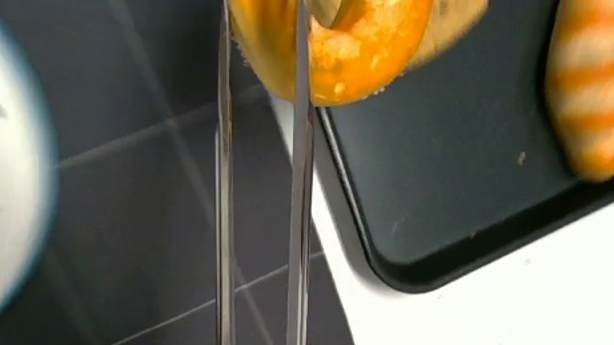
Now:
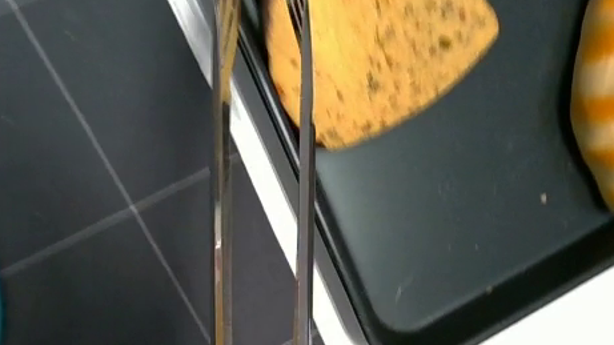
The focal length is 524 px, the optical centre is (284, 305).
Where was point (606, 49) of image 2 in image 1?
[577, 27]
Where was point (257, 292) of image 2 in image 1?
[273, 211]
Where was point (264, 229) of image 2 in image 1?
[282, 156]
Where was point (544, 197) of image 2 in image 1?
[521, 157]
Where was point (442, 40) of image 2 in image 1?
[442, 0]
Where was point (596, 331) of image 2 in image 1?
[563, 284]
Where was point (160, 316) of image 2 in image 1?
[187, 223]
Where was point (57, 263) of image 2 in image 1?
[103, 164]
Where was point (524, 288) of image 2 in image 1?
[502, 233]
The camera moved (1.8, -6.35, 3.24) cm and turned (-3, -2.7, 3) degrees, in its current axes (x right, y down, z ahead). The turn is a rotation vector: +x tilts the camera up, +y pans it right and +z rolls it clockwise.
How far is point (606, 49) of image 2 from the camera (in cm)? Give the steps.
In image 1: (577, 27)
Lens distortion: small
Corrected for the turn = (577, 27) rotated by (3, 2.7, -3) degrees = (603, -34)
Disparity in y = -34 - 49 = -83 px
Pixels from centre = -34 - 305 = -339 px
Depth = (focal length * move down - pixels from centre * move ahead) / disparity = (524 * (-6.35) - (-339) * 3.24) / (-83) = (-3327.4 - (-1098.36)) / (-83) = -2229.04 / (-83) = 26.9 cm
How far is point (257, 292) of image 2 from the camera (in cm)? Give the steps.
In image 1: (273, 211)
Lens distortion: small
Corrected for the turn = (273, 211) rotated by (3, 2.7, -3) degrees = (292, 182)
Disparity in y = 182 - 292 = -110 px
Pixels from centre = 182 - 305 = -123 px
Depth = (focal length * move down - pixels from centre * move ahead) / disparity = (524 * (-6.35) - (-123) * 3.24) / (-110) = (-3327.4 - (-398.52)) / (-110) = -2928.88 / (-110) = 26.6 cm
